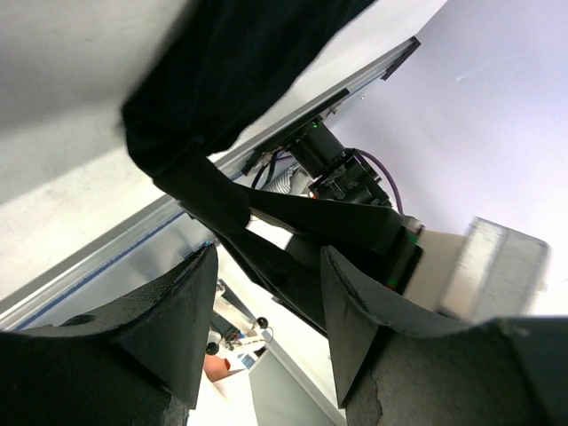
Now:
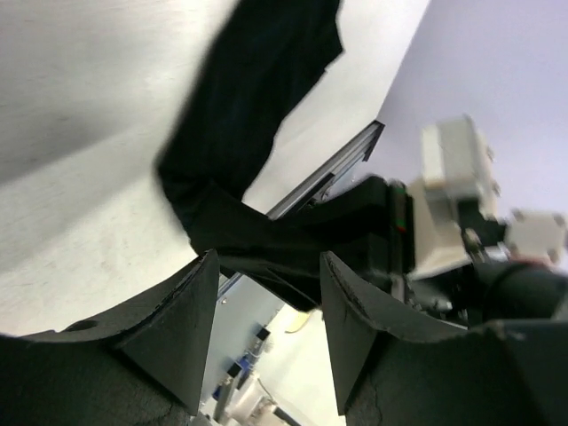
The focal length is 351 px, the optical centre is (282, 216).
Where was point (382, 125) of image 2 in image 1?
[418, 43]
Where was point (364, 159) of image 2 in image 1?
[383, 77]
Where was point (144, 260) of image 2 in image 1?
[108, 183]
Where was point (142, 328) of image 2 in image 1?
on the gripper
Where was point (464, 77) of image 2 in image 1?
[537, 12]
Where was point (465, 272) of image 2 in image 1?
hidden
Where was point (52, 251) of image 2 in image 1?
out of view
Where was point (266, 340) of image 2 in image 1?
hidden
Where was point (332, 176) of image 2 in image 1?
[346, 93]
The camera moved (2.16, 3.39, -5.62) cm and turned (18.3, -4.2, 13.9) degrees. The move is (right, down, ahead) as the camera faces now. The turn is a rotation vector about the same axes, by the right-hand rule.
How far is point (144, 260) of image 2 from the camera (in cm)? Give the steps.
Same point in image 1: (108, 183)
Lens distortion: small
Corrected for the turn = (108, 183) rotated by (-18.3, 4.2, -13.9) degrees = (144, 335)
Disparity in y = 335 - 260 = 75 px
Pixels from centre = 335 - 216 = 119 px
Depth = (focal length * move down - pixels from centre * move ahead) / disparity = (351 * 3.39 - 119 * (-5.62)) / 75 = (1189.89 - (-668.78)) / 75 = 1858.67 / 75 = 24.8 cm
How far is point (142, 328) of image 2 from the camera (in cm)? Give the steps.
Same point in image 1: it moves with the camera, so can't triangulate
Depth ~ 7.2 cm
